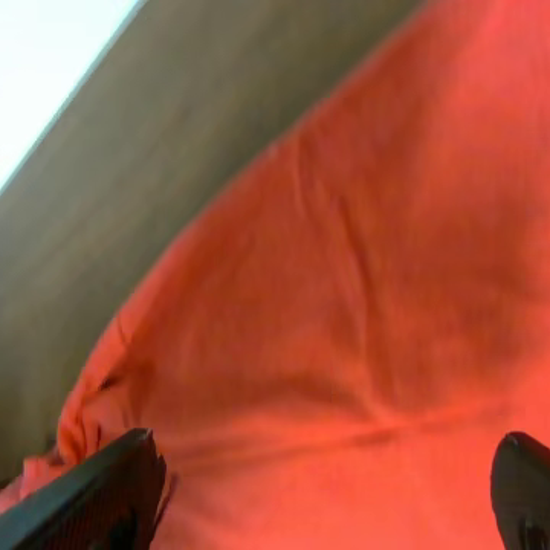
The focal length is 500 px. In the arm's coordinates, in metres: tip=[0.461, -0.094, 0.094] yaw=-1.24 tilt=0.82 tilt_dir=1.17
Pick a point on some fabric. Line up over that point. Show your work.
Fabric: pixel (507, 254)
Spot straight below the gripper: (505, 392)
Gap right in the image: about 0.002 m
Gap up in the image: about 0.049 m
Image right, in the arm's axes = (cos(yaw), sin(yaw)) = (cos(-1.24), sin(-1.24)) = (0.325, -0.946)
Image up, in the arm's axes = (-sin(yaw), cos(yaw)) = (0.946, 0.325)
Move = gap right * image right + gap up * image up = 0.002 * (0.325, -0.946) + 0.049 * (0.946, 0.325) = (0.047, 0.014) m
Target = tip + move = (0.461, -0.094) + (0.047, 0.014) = (0.508, -0.080) m
Length of the move = sqrt(0.047^2 + 0.014^2) = 0.049 m
Lined up to begin with (within 0.02 m)? 0.049 >= 0.02, so no
